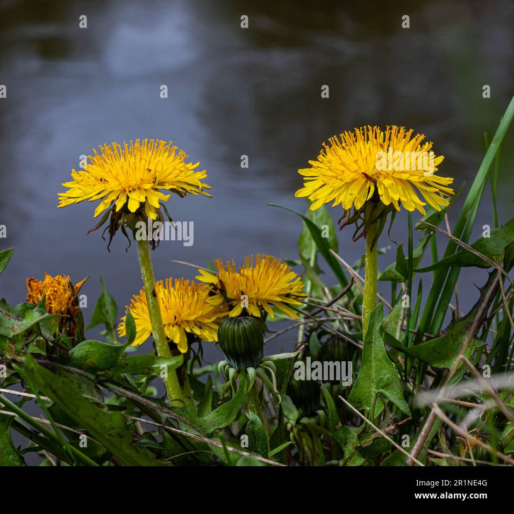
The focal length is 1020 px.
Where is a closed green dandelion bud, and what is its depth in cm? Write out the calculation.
Location: (241, 341)
Edges: (235, 316), (248, 367)
Span in the image = √((248 − 235)² + (367 − 316)²) = 53 px
Actual span ≈ 1.5 cm
Depth = focal length × actual span / span in the image = 1020 × 1.5 / 53 = 28.9 cm
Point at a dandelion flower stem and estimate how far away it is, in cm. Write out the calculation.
Location: (157, 319)
Edges: (139, 239), (173, 404)
Span in the image = √((173 − 139)² + (404 − 239)²) = 168 px
Actual span ≈ 4.8 cm
Depth = focal length × actual span / span in the image = 1020 × 4.8 / 168 = 29.1 cm
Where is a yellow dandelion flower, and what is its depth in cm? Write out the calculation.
Location: (376, 171)
Edges: (298, 171), (451, 178)
Span in the image = √((451 − 298)² + (178 − 171)²) = 153 px
Actual span ≈ 4.3 cm
Depth = focal length × actual span / span in the image = 1020 × 4.3 / 153 = 28.7 cm
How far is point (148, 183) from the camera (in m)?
0.279
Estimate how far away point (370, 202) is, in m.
0.282
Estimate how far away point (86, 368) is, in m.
0.278
